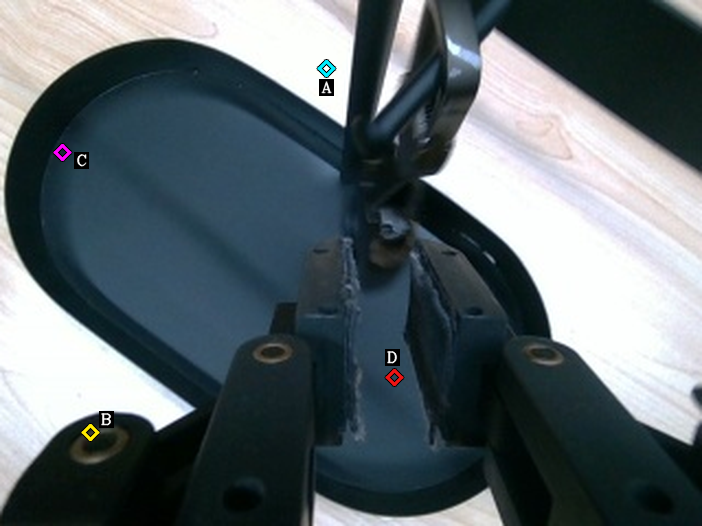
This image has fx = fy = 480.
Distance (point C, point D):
22.0 cm
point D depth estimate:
25.6 cm
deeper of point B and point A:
point A
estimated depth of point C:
25.9 cm
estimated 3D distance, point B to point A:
25.9 cm
